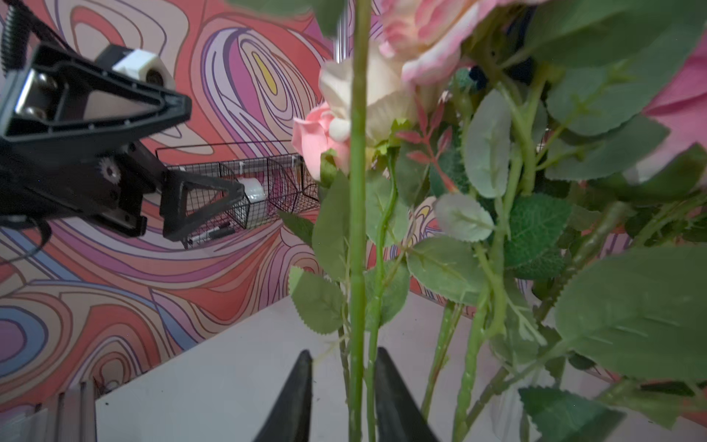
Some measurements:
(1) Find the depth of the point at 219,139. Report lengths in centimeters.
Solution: The camera is 58 cm from the point at 219,139.
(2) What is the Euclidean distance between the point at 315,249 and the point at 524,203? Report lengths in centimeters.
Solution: About 11 cm.
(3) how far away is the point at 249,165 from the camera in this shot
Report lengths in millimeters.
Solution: 609 mm.
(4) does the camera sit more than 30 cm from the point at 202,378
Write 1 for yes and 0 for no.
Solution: 1
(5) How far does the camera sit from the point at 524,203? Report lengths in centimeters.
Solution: Close to 11 cm.
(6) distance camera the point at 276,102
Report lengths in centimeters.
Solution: Roughly 66 cm.
